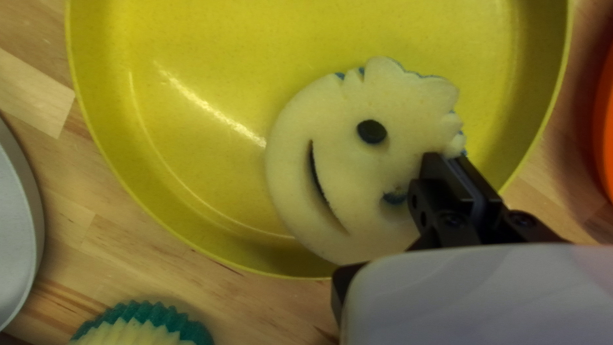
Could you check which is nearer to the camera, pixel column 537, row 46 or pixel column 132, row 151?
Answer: pixel column 537, row 46
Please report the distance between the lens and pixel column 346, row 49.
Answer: 18.9 cm
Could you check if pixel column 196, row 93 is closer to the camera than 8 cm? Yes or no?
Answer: no
